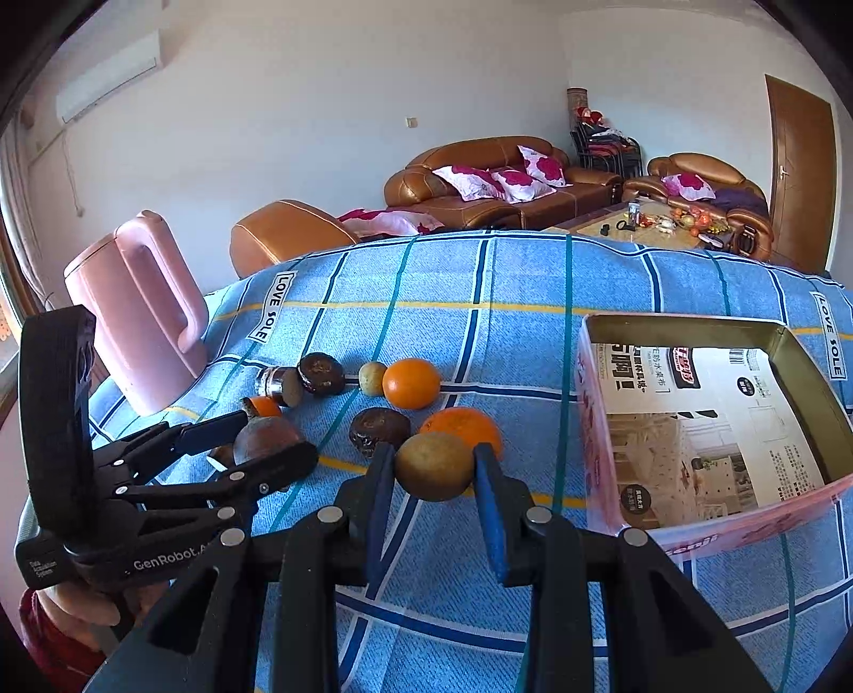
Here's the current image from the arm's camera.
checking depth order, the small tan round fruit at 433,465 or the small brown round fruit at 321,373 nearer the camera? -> Going with the small tan round fruit.
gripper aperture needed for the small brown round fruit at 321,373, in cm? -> The small brown round fruit at 321,373: about 4cm.
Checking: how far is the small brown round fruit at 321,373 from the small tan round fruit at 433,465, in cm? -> About 17cm.
